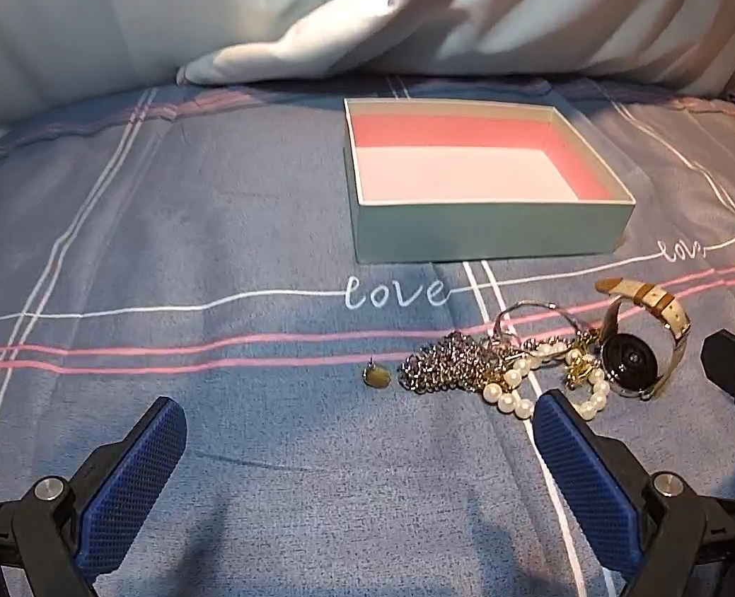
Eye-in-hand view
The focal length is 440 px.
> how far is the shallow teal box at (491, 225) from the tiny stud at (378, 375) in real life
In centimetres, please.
Taking depth into account, the tiny stud at (378, 375) and the shallow teal box at (491, 225) are 12.2 cm apart.
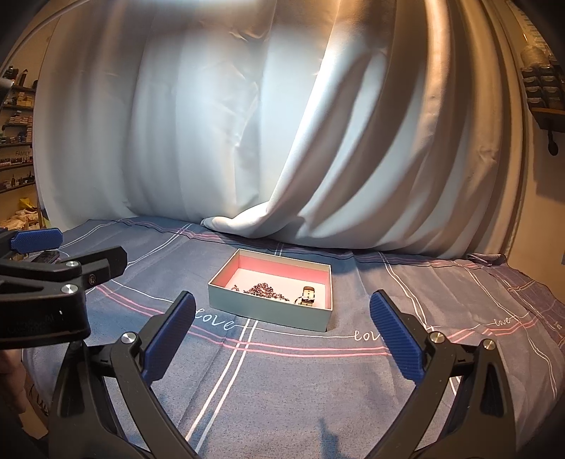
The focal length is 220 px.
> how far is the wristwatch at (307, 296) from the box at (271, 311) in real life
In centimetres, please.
Taking depth into account, the box at (271, 311) and the wristwatch at (307, 296) are 6.0 cm apart.
